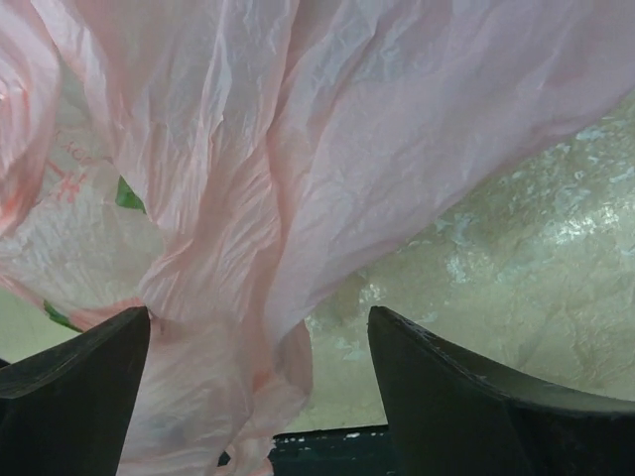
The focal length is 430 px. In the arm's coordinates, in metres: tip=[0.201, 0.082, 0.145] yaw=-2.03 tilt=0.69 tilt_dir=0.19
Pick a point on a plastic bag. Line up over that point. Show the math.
Plastic bag: pixel (299, 123)
Spot straight below the gripper: (274, 304)
Error right in the image ≈ 0.003 m
Error up in the image ≈ 0.065 m
Image right, in the arm's axes = (cos(yaw), sin(yaw)) = (cos(-2.03), sin(-2.03)) = (-0.443, -0.896)
Image up, in the arm's axes = (-sin(yaw), cos(yaw)) = (0.896, -0.443)
Move = error right × image right + error up × image up = 0.003 × (-0.443, -0.896) + 0.065 × (0.896, -0.443) = (0.057, -0.031) m
Target = tip + move = (0.201, 0.082) + (0.057, -0.031) = (0.258, 0.051) m
Length of the move = √(0.057² + (-0.031)²) = 0.065 m
Lined up before moving (within 0.02 m)? 0.065 ≥ 0.02, so no
